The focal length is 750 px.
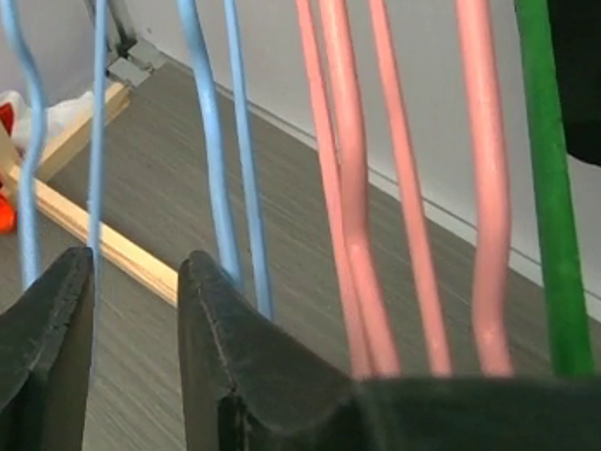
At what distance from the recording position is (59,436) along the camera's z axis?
91 mm

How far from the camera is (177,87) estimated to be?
0.709m

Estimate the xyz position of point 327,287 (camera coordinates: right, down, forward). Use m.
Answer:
(0.018, 0.046, 0.581)

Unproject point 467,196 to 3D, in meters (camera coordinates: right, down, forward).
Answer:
(0.119, -0.023, 0.587)

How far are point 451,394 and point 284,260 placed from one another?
56.0 cm

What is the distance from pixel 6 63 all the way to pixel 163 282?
300 millimetres

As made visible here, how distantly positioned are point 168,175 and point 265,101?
110mm

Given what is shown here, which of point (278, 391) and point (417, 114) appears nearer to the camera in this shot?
point (278, 391)

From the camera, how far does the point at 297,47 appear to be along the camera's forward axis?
0.579m

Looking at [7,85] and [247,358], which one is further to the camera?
[7,85]

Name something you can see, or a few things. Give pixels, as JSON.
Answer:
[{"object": "blue hanger", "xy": [183, 9]}]

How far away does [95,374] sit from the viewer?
551mm

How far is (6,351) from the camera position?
3.38 inches

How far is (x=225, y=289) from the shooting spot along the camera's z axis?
116mm

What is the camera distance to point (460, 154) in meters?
0.562

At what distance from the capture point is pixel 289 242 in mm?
604

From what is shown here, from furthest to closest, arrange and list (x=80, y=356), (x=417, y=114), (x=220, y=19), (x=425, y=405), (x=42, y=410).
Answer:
1. (x=220, y=19)
2. (x=417, y=114)
3. (x=80, y=356)
4. (x=42, y=410)
5. (x=425, y=405)
